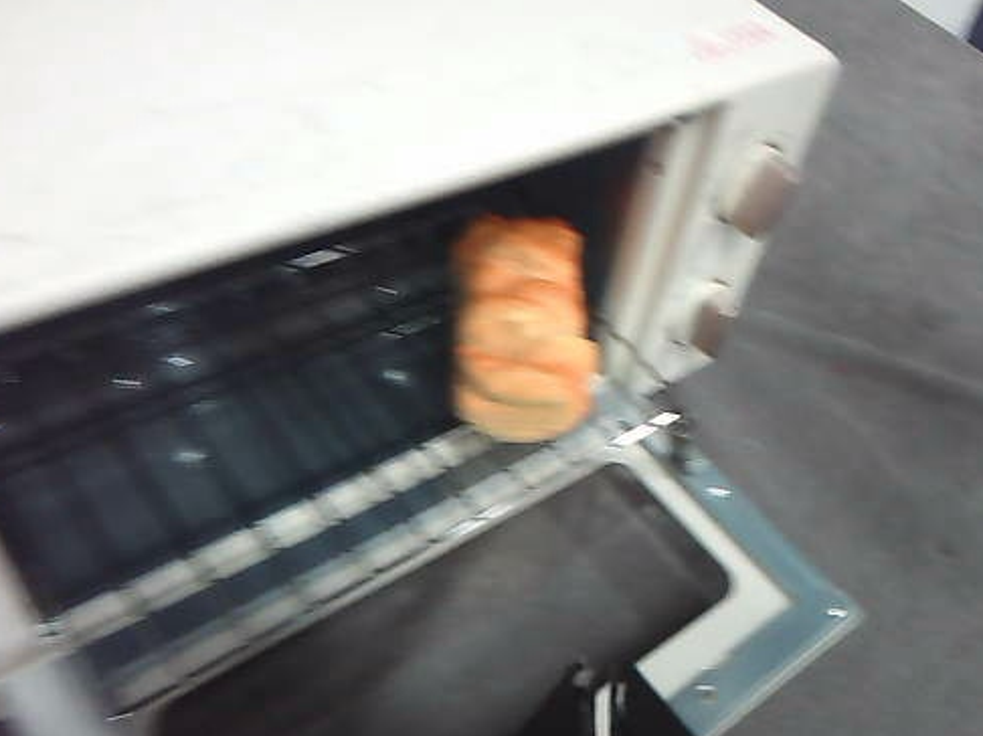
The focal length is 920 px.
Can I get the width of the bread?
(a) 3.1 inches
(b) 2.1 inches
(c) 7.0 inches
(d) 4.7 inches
(b)
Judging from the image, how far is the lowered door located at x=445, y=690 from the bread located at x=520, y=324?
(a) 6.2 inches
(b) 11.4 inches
(a)
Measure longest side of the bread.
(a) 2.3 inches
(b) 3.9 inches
(b)
